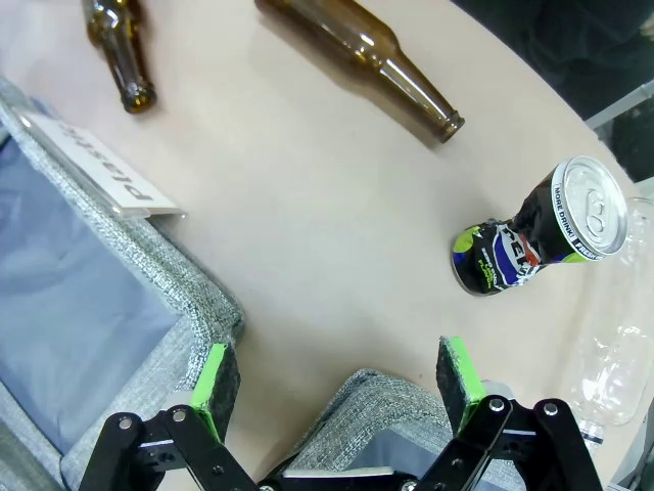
At what distance from the camera does the spot at pixel [279, 255] appear?
Options: 378 mm | 173 mm | 256 mm
256 mm

How much distance lies between the spot at pixel [258, 80] and the spot at pixel [15, 204], point to point?
Options: 120 mm | 65 mm | 222 mm | 412 mm
222 mm

What's the camera depth reading for the spot at pixel [215, 166]?
Options: 257 mm | 123 mm
257 mm

Estimate depth: the spot at pixel [391, 166].
Options: 155 mm | 277 mm | 496 mm
277 mm

